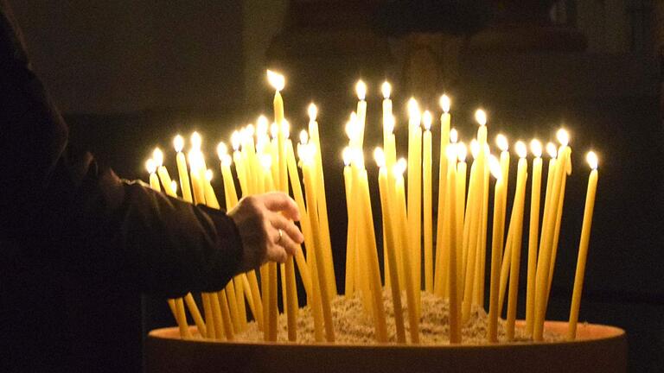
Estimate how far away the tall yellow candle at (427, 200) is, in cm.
235.4
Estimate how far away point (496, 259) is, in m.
2.214
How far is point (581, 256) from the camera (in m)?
2.258
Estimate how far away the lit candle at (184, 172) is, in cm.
234.2
